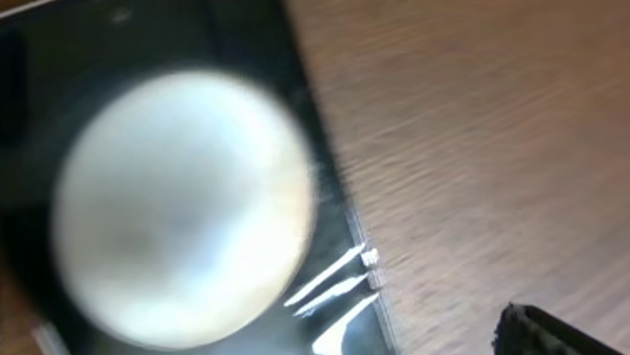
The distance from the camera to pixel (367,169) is 14.1 cm.
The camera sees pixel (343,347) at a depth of 13.7 cm.
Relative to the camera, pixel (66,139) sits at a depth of 9.0 cm.
